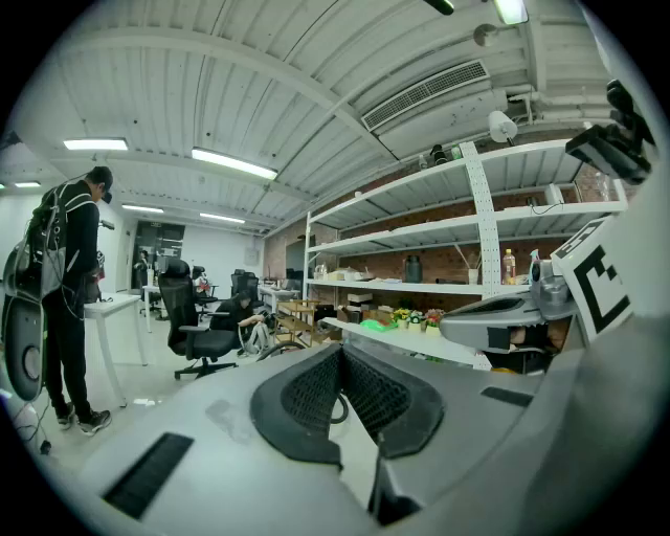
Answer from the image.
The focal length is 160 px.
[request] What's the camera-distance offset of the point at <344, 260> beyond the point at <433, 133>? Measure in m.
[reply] 1.31
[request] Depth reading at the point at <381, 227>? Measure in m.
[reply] 2.01
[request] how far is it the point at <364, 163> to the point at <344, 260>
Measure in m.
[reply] 1.61
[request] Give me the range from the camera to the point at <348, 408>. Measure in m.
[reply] 1.01
